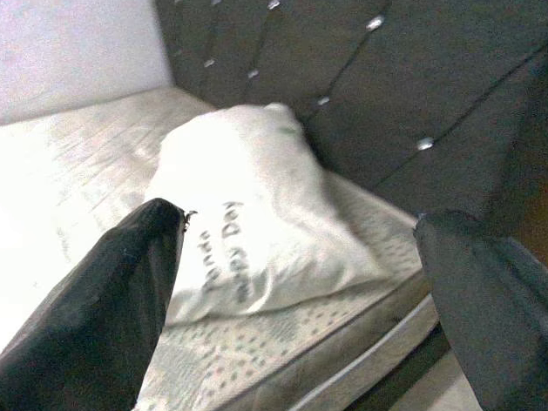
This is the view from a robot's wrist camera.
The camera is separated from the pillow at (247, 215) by 20.6in.
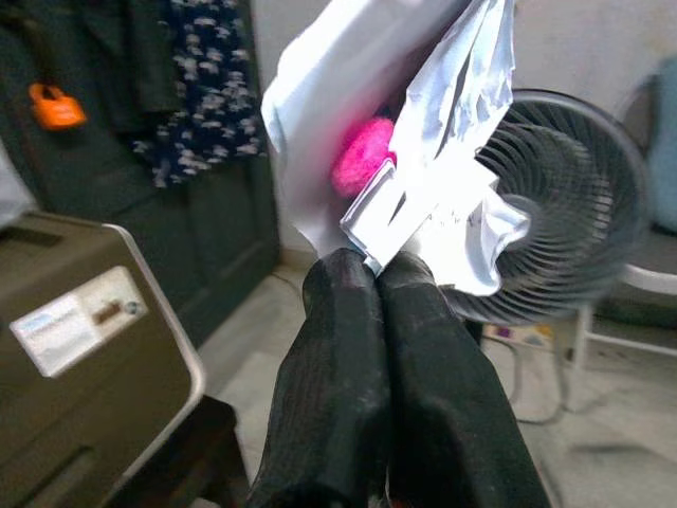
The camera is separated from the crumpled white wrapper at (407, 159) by 3.9in.
